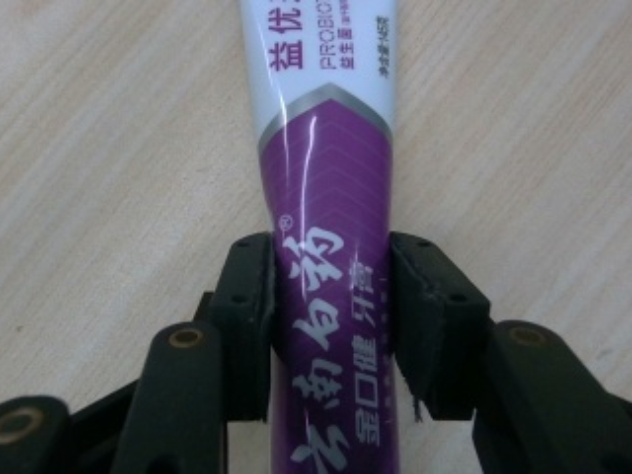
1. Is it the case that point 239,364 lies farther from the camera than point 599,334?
no
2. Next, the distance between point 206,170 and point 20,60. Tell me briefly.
~6.3 centimeters
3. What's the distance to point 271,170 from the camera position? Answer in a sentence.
It's roughly 9.1 centimeters from the lens.
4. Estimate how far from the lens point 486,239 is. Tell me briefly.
Estimated at 11.7 centimeters.
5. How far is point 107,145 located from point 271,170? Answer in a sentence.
It's about 5.6 centimeters.
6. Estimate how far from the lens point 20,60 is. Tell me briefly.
Roughly 11.7 centimeters from the viewpoint.
